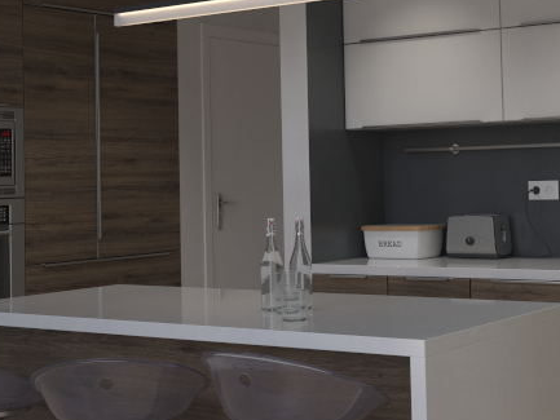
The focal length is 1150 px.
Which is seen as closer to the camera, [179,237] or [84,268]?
[84,268]

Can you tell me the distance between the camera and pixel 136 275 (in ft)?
20.3

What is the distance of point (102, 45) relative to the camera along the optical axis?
5974mm

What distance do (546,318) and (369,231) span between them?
2204mm

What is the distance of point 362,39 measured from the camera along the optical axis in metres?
5.24

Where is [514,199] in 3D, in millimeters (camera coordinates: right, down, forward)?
(1059, -44, 5138)

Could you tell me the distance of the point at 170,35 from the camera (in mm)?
6352

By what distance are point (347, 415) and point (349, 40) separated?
288cm

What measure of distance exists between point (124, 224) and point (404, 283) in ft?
6.10

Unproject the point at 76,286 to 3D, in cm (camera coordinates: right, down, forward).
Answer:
(-100, 37, 586)

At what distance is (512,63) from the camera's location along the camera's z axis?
188 inches

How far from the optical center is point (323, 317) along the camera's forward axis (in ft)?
10.4

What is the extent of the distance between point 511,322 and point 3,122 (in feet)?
10.6

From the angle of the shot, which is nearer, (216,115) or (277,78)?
(216,115)

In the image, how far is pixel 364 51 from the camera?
5.24 m

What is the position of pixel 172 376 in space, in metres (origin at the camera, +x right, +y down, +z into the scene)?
(-0.27, 0.43, 3.07)

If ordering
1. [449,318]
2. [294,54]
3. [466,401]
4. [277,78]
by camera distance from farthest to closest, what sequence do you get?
[277,78], [294,54], [449,318], [466,401]

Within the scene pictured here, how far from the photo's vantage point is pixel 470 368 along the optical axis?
282 cm

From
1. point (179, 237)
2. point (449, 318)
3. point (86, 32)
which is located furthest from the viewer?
point (179, 237)

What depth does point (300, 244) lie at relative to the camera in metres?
3.35

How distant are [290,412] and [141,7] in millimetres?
1631

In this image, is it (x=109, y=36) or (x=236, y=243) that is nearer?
(x=109, y=36)

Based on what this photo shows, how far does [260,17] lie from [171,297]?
3438 millimetres
